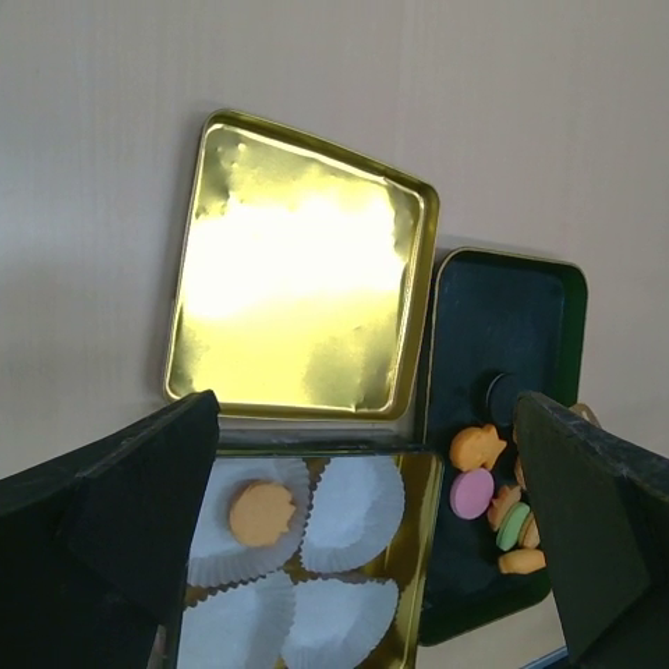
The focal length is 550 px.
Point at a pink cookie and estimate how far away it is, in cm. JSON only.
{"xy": [474, 487], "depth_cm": 45.3}
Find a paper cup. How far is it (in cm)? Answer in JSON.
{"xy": [360, 494], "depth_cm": 38.3}
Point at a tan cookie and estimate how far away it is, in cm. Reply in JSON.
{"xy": [477, 446], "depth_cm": 43.9}
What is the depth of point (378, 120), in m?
0.376
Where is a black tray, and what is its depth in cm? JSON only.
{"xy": [505, 312], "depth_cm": 46.6}
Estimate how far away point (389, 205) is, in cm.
38.8
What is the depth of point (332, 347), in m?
0.374
